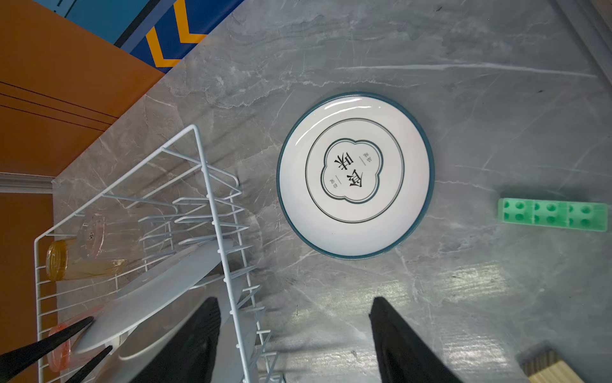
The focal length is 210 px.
the dark-rimmed plate at (354, 174) camera depth: 10.1 in
point (448, 85) range from camera: 8.9 in
point (275, 177) camera depth: 12.3 in
closer to camera (point (522, 329) vs point (365, 349)): point (522, 329)
point (312, 67) depth: 11.7 in
point (498, 79) depth (from camera): 8.2 in
point (392, 38) z distance from camera: 10.0 in
